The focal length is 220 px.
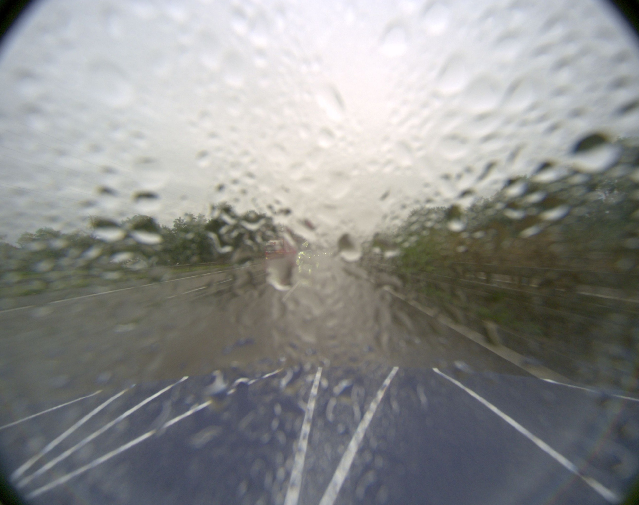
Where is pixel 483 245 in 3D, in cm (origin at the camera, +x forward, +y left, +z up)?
(601, -436, 24)

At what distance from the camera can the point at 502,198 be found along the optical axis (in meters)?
39.0

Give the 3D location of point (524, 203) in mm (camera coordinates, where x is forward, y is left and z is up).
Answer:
(31672, -28759, 7295)

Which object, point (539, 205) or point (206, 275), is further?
point (539, 205)

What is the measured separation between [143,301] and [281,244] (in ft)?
93.0

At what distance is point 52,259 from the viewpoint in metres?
42.9

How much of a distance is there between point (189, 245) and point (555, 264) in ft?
189

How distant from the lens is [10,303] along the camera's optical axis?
9195 mm

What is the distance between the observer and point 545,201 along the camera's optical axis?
29.5 meters

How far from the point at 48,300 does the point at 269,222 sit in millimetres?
65472

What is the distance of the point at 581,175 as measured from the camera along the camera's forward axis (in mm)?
25237

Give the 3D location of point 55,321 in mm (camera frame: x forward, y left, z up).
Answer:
(6081, 7190, -1810)

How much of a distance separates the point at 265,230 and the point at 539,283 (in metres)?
72.9

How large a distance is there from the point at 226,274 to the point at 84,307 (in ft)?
37.4

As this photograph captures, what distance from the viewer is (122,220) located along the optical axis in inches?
2426

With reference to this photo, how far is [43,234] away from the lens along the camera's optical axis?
6384 centimetres

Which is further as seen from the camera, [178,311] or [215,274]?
[215,274]

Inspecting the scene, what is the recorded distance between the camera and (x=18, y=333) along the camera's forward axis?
519cm

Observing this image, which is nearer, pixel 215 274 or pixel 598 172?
pixel 215 274

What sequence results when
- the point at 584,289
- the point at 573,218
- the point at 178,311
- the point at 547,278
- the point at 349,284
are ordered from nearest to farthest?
the point at 584,289, the point at 547,278, the point at 178,311, the point at 349,284, the point at 573,218

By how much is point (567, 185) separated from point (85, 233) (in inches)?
2362

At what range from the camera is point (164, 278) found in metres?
17.1

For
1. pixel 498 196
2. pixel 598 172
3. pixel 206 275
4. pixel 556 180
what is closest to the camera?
pixel 206 275
